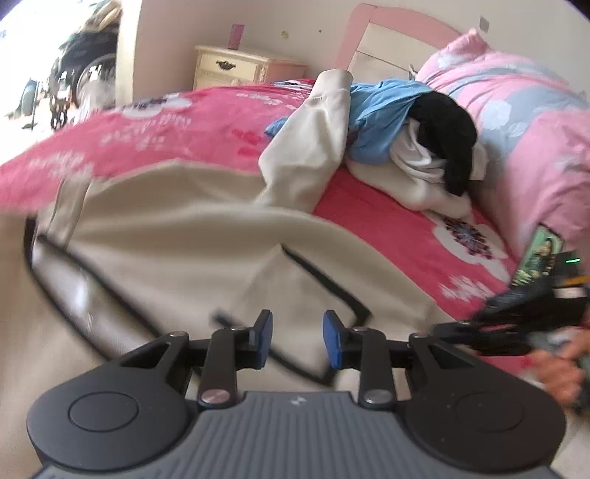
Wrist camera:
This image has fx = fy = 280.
[INFO] closer to camera (the surface at x=263, y=190 vs the surface at x=446, y=247): surface at x=263, y=190
[INFO] depth at the surface at x=504, y=176 (centimetres): 48.1
[INFO] Distance (the surface at x=167, y=53, the surface at x=504, y=176) (centimetres): 171.7
[INFO] distance camera to the surface at x=167, y=53 (centimetres): 116.4
